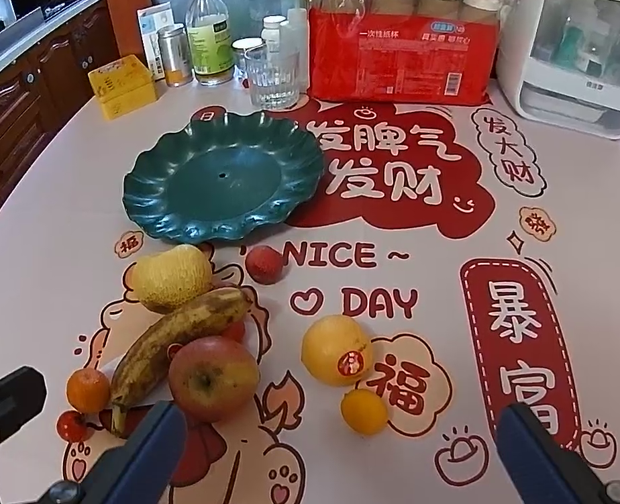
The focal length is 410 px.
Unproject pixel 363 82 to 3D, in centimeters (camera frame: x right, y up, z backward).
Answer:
(7.6, 25.6, -57.9)

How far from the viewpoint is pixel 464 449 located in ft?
0.904

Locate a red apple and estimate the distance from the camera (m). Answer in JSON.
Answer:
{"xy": [214, 378], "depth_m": 0.270}

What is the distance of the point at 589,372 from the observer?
30.8 cm

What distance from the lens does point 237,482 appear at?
26.8cm

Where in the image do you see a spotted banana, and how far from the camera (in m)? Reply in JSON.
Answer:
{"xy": [179, 339], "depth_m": 0.304}

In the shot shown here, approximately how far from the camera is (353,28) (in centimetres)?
51.0

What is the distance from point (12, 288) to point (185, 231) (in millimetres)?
239

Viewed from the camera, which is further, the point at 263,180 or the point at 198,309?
the point at 263,180

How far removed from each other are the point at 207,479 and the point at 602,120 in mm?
770

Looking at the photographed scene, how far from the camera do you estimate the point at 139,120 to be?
620mm

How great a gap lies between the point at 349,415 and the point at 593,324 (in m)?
0.271

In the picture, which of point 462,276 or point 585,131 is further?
point 585,131

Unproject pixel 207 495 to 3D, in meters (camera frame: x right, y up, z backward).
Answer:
(-0.080, -0.179, -0.261)

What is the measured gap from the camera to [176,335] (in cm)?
30.5

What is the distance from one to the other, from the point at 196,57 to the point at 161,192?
313mm

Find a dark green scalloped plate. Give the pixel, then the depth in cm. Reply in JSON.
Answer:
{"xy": [223, 181], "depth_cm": 48.0}

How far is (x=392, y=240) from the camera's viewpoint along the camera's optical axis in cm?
41.9

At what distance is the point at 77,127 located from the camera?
2.071ft

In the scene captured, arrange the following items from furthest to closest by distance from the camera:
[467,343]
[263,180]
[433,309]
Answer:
1. [263,180]
2. [433,309]
3. [467,343]
